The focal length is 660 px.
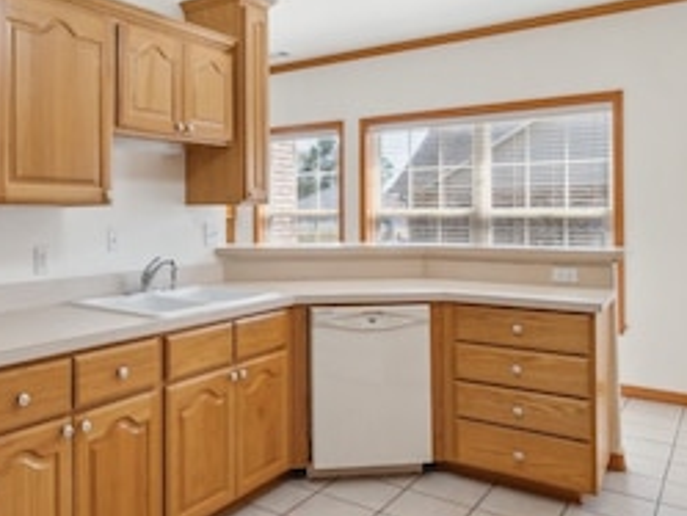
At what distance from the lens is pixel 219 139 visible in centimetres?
293

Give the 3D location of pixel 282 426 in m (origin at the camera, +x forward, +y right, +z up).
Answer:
(2.91, -0.30, -0.72)

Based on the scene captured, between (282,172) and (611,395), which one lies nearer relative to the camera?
(611,395)

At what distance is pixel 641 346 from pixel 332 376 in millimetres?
2521

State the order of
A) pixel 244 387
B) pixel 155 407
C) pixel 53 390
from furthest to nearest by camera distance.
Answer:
pixel 244 387
pixel 155 407
pixel 53 390

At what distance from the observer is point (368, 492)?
302 centimetres

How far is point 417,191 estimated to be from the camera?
17.9 ft

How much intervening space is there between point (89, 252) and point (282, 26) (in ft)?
8.76

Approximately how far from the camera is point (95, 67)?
2230mm

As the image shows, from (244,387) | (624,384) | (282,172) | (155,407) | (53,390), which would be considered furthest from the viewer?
(282,172)

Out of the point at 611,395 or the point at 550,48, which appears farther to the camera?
the point at 550,48

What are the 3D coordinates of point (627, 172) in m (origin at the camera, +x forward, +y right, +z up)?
(4.74, 1.68, 0.56)

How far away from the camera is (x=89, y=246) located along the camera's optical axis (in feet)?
8.53

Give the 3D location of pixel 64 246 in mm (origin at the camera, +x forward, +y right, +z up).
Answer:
(2483, -1137, 43)

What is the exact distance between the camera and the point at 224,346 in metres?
2.51

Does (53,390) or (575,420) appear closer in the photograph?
(53,390)

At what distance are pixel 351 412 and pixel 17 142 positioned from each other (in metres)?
1.85

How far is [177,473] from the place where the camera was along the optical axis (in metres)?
2.28

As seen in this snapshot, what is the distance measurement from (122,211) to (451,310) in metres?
1.52

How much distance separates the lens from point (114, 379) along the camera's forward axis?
77.9 inches

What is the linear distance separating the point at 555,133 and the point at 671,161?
69 centimetres

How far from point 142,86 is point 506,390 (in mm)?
1995

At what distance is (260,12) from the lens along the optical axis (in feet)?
10.4
